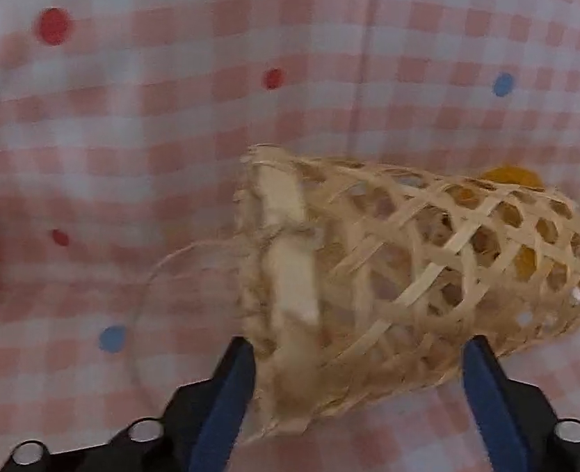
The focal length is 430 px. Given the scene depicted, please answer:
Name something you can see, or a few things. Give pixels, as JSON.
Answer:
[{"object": "woven bamboo basket", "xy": [405, 280]}]

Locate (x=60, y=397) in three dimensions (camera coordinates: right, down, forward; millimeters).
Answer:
(-94, 63, 146)

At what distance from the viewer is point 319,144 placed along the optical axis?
0.692 ft

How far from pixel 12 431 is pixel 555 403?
9.17 inches

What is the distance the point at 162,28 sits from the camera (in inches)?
5.61

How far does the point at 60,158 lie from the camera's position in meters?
0.173

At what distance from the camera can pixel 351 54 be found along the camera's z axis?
0.180m

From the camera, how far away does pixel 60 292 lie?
197 mm

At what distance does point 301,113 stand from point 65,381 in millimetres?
157

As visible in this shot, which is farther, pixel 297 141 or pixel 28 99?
pixel 297 141

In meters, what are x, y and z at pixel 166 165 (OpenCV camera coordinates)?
(-0.056, -0.031, 0.185)

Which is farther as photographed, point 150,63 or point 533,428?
point 150,63

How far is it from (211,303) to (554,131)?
0.777ft

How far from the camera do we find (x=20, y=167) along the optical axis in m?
0.173

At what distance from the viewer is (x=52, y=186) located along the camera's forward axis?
183mm

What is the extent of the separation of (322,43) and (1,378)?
0.661 feet

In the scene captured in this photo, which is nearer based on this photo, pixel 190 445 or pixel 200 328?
pixel 190 445

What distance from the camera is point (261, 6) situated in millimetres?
151
